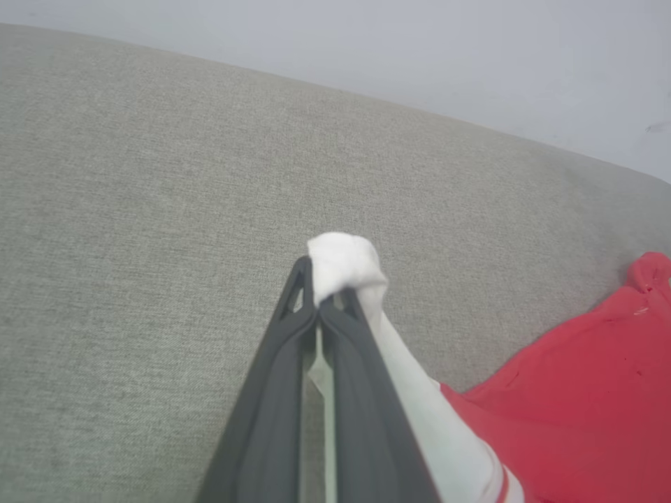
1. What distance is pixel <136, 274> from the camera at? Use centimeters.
18.5 centimeters
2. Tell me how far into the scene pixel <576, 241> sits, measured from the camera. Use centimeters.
31.3 centimeters
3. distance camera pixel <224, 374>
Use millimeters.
170 millimeters
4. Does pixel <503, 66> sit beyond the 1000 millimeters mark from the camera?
no
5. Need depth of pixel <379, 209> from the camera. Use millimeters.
265 millimeters
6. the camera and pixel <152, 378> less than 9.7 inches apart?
yes
